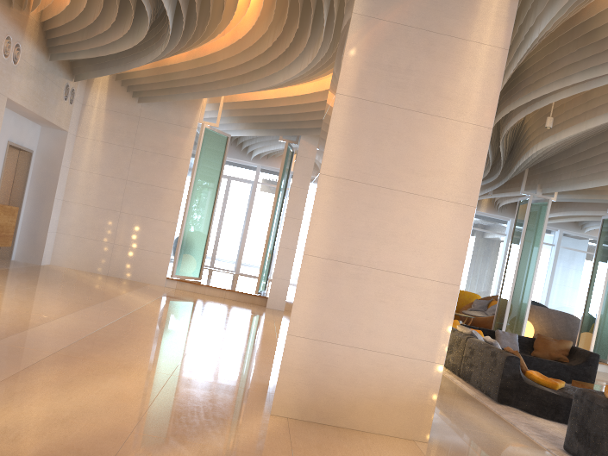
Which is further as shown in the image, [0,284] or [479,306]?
[479,306]

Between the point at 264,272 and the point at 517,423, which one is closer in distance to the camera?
the point at 517,423

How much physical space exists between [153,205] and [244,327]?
5.18 m

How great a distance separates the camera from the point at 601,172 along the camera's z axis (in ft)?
44.1

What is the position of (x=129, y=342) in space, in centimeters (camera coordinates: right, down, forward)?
(-178, 117, 786)

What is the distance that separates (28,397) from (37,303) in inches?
185

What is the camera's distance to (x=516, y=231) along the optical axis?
16668 millimetres

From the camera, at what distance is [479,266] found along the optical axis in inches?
921

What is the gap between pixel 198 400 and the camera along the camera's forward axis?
5816mm

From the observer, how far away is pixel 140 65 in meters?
11.7

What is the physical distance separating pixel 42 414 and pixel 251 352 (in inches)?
171

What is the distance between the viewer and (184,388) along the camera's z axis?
615 cm

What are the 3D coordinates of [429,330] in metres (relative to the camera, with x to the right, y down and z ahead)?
(0.98, 0.80, 5.87)

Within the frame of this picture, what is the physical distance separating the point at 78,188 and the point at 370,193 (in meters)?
10.9

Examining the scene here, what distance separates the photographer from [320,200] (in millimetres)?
5839

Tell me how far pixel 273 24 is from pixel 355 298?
207 inches

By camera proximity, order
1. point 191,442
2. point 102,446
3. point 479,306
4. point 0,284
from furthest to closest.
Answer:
1. point 479,306
2. point 0,284
3. point 191,442
4. point 102,446

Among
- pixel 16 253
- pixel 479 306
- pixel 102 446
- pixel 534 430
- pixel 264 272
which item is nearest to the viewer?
pixel 102 446

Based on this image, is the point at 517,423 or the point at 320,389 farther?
the point at 517,423

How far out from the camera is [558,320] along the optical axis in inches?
726

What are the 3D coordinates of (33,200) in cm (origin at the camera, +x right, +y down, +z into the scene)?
(-514, -52, 1487)

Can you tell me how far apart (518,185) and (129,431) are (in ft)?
46.3

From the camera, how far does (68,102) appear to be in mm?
14566
